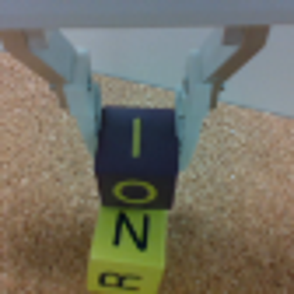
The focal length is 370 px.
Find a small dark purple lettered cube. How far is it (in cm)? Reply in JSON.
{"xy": [141, 155], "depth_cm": 16.8}
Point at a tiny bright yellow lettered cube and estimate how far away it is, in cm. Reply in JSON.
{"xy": [127, 246], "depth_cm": 17.0}
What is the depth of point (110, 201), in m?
0.193
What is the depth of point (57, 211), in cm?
21.7
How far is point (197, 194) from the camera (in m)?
0.240
